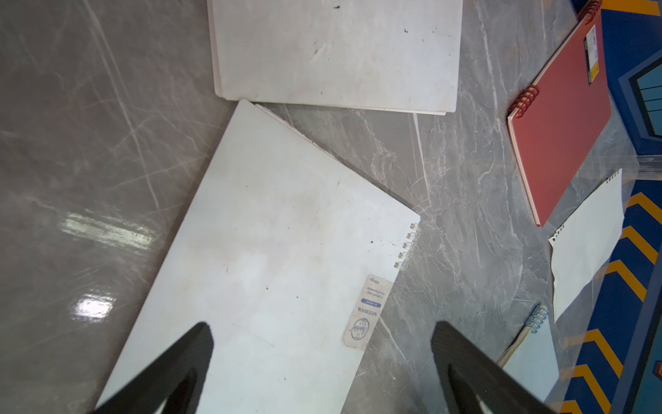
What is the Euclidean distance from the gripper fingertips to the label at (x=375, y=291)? 132 mm.
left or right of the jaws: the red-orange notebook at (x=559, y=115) Right.
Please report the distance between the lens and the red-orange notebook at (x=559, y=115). 328 mm.
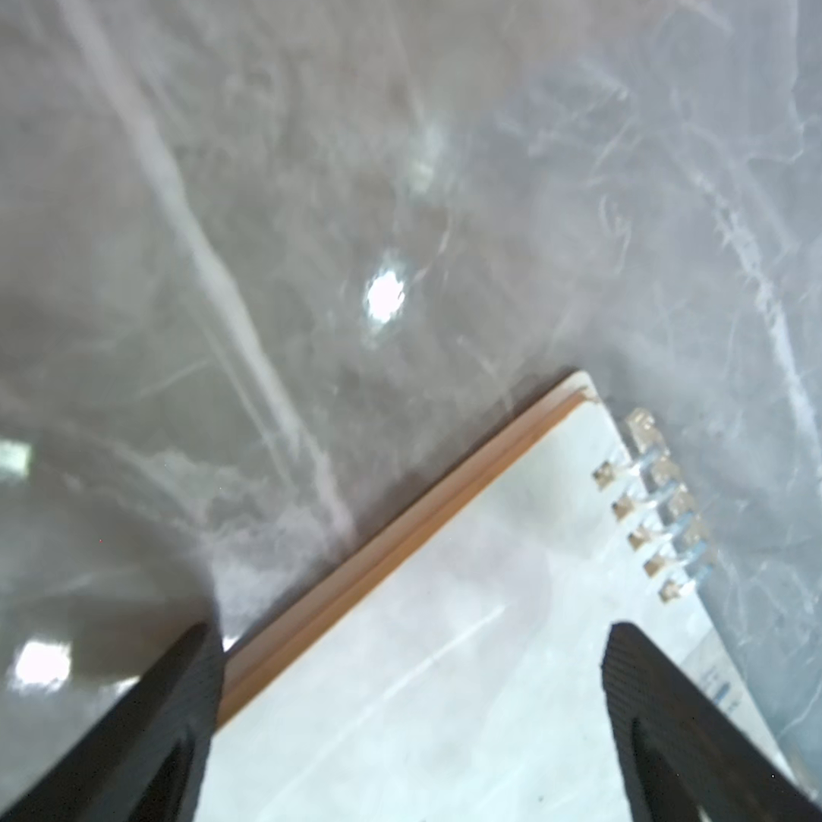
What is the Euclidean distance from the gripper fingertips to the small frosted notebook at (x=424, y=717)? 30 mm.
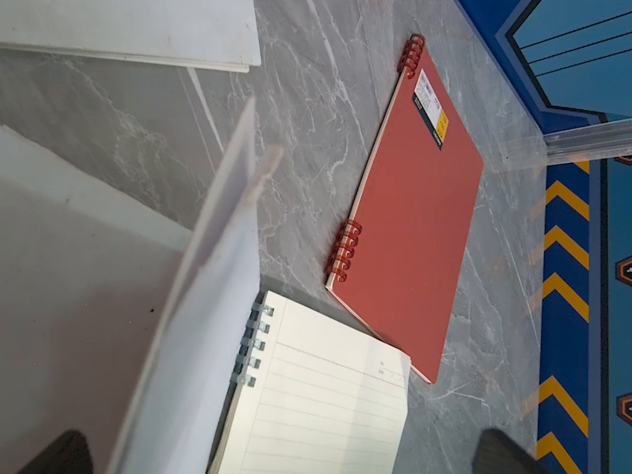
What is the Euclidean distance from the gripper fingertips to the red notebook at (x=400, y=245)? 286 mm.
